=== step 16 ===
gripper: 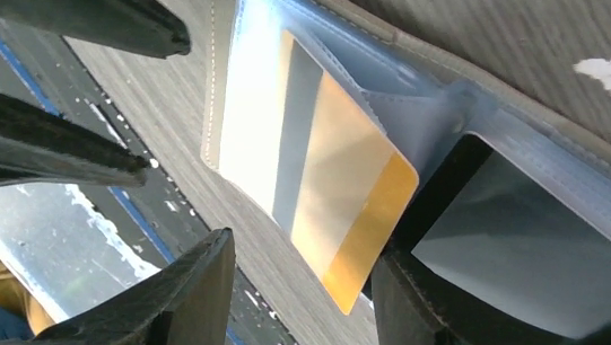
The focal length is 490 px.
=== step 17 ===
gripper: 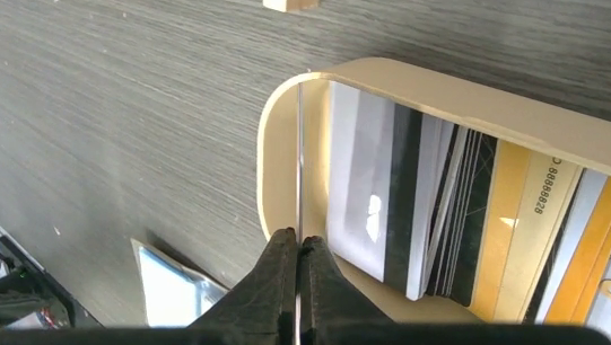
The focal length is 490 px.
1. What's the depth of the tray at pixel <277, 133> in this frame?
20.2 centimeters.
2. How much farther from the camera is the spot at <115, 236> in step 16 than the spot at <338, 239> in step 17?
10.1 centimeters.
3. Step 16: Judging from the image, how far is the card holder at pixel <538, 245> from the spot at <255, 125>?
9.0 centimeters.
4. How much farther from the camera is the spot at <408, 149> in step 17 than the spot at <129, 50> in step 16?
4.1 centimeters.
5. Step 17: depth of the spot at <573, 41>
15.4 centimeters.
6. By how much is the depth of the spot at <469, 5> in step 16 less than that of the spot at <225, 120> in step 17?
17.3 centimeters.
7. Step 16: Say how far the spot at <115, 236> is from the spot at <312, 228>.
21.7 centimeters.
